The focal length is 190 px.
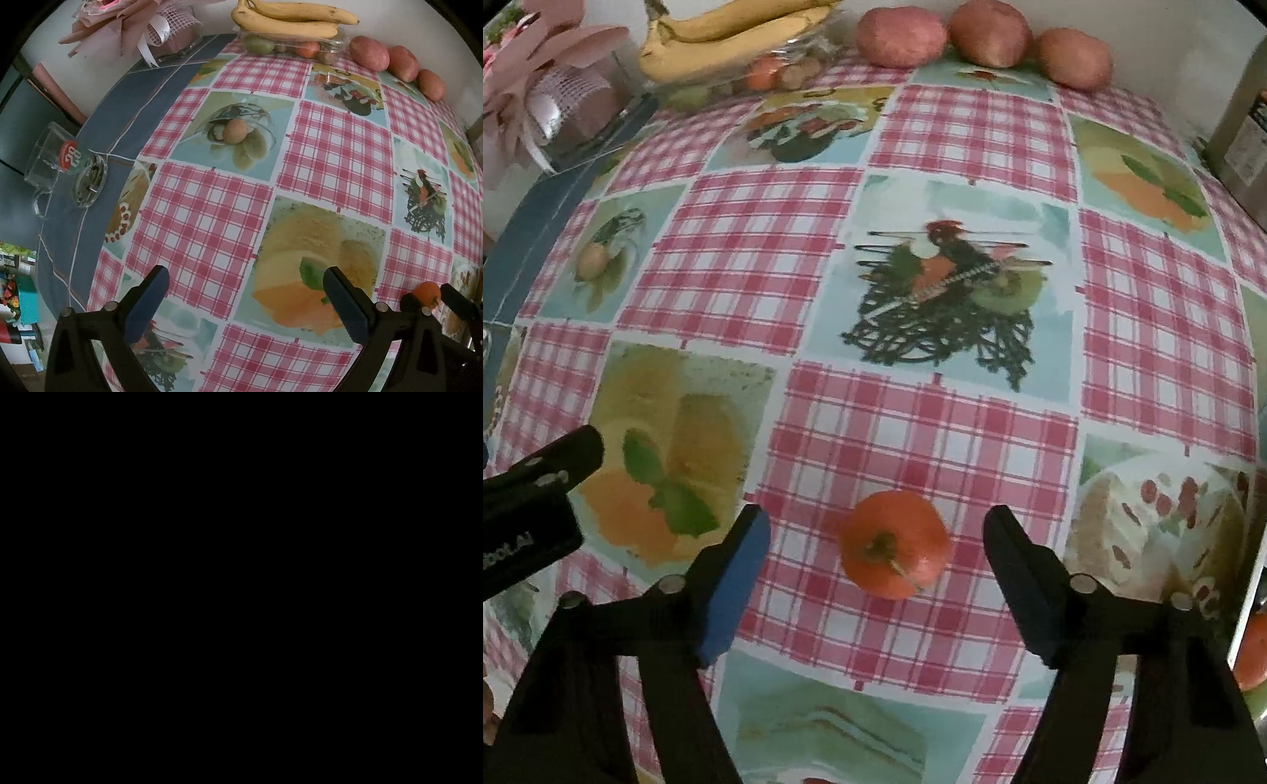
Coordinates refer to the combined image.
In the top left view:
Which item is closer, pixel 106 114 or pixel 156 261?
pixel 156 261

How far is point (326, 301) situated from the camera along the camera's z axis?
0.132m

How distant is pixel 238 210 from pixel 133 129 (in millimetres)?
206

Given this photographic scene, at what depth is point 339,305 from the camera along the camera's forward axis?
81 mm

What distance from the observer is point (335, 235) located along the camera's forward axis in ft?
0.479

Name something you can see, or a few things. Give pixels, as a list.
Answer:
- pink bouquet [120, 21]
- glass mug [51, 159]

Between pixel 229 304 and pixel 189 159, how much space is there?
14.7 centimetres

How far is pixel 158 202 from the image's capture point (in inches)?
6.95

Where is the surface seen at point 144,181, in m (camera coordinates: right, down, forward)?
(-0.114, -0.035, 0.187)

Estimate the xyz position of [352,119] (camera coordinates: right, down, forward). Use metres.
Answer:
(0.128, -0.111, 0.174)

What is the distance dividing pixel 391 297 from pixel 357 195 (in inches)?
4.23

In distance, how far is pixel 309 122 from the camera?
7.06 inches

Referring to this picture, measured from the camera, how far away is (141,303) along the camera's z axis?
6.9 cm

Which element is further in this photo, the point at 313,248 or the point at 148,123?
the point at 148,123

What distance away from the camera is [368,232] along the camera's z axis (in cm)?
14.2

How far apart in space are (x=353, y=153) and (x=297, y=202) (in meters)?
0.086

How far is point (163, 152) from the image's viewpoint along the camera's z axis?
0.193 metres

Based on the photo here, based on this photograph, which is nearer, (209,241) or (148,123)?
(209,241)
